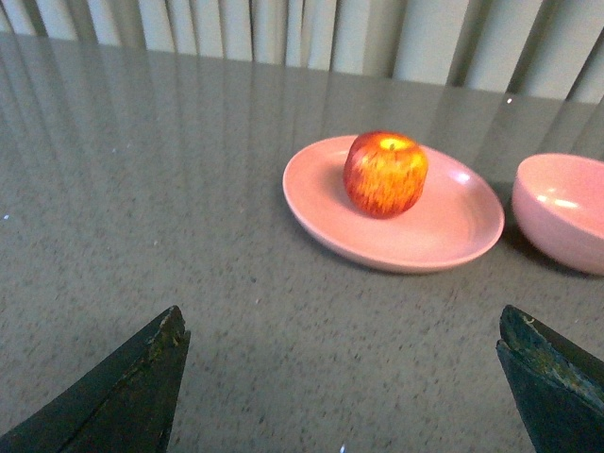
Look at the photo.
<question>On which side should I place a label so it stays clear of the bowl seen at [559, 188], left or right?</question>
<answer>Left</answer>
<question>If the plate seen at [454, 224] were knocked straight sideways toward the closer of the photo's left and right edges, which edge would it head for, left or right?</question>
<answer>Right</answer>
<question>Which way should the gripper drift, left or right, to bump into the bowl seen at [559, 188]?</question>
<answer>Right</answer>
